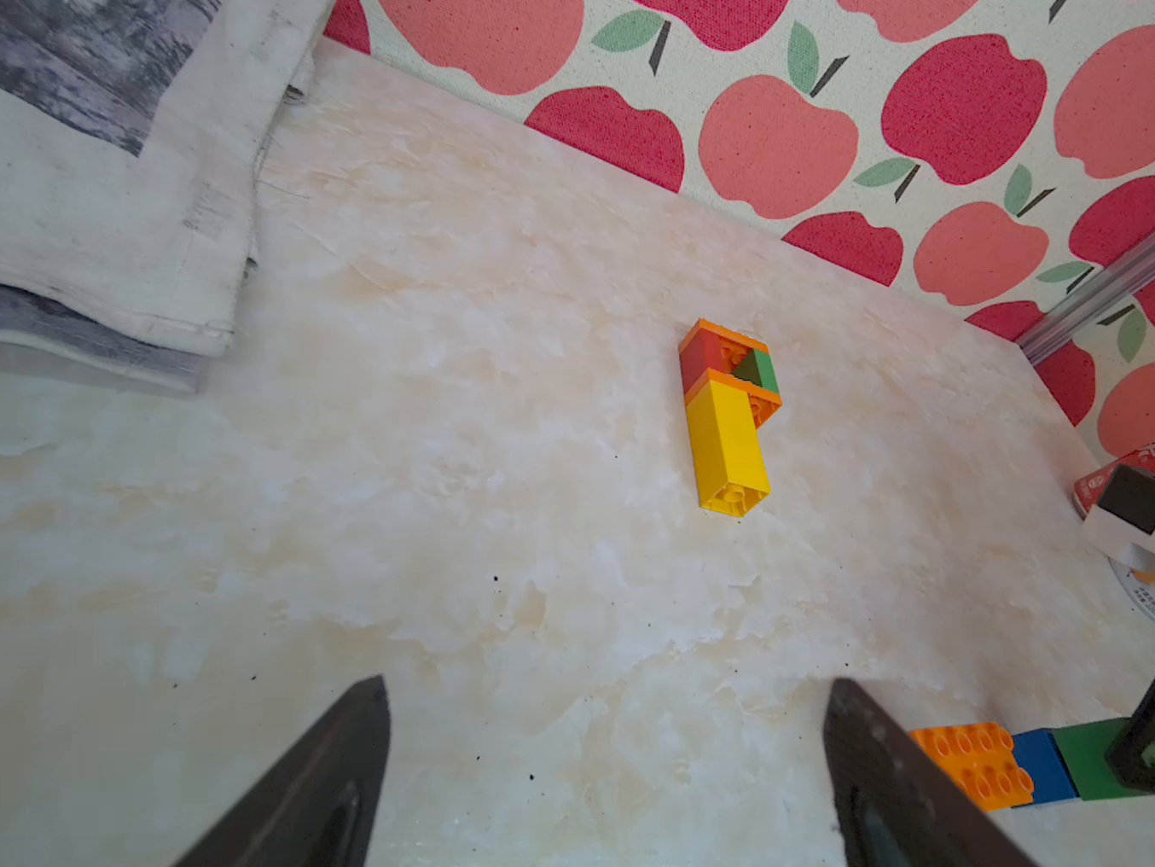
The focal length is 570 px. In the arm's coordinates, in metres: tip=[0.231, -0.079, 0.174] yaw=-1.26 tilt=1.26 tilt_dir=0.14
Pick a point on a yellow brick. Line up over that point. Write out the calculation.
Yellow brick: at (734, 486)
Spot straight below the gripper: (396, 837)
Offset right in the image ≈ 0.159 m
Offset up in the image ≈ 0.167 m
Image right, in the arm's axes = (cos(yaw), sin(yaw)) = (cos(-1.26), sin(-1.26)) = (0.306, -0.952)
Image up, in the arm's axes = (-sin(yaw), cos(yaw)) = (0.952, 0.306)
Move = offset right · image right + offset up · image up = 0.159 · (0.306, -0.952) + 0.167 · (0.952, 0.306) = (0.208, -0.100) m
New position = tip + move = (0.231, -0.079) + (0.208, -0.100) = (0.439, -0.179) m
Length of the move = √(0.208² + (-0.100)²) = 0.231 m
Already lined up (within 0.02 m)? 0.231 ≥ 0.02, so no
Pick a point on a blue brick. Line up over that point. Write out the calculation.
Blue brick: at (1036, 746)
Spot straight below the gripper: (396, 837)
Offset right in the image ≈ 0.335 m
Offset up in the image ≈ 0.049 m
Image right, in the arm's axes = (cos(yaw), sin(yaw)) = (cos(-1.26), sin(-1.26)) = (0.306, -0.952)
Image up, in the arm's axes = (-sin(yaw), cos(yaw)) = (0.952, 0.306)
Move = offset right · image right + offset up · image up = 0.335 · (0.306, -0.952) + 0.049 · (0.952, 0.306) = (0.149, -0.304) m
New position = tip + move = (0.231, -0.079) + (0.149, -0.304) = (0.380, -0.383) m
Length of the move = √(0.149² + (-0.304)²) = 0.339 m
Already lined up (within 0.02 m)? 0.339 ≥ 0.02, so no
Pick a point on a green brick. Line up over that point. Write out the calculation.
Green brick: at (1087, 739)
Spot straight below the gripper: (396, 837)
Offset right in the image ≈ 0.332 m
Offset up in the image ≈ 0.046 m
Image right, in the arm's axes = (cos(yaw), sin(yaw)) = (cos(-1.26), sin(-1.26)) = (0.306, -0.952)
Image up, in the arm's axes = (-sin(yaw), cos(yaw)) = (0.952, 0.306)
Move = offset right · image right + offset up · image up = 0.332 · (0.306, -0.952) + 0.046 · (0.952, 0.306) = (0.145, -0.302) m
New position = tip + move = (0.231, -0.079) + (0.145, -0.302) = (0.376, -0.381) m
Length of the move = √(0.145² + (-0.302)²) = 0.335 m
Already lined up (within 0.02 m)? 0.335 ≥ 0.02, so no
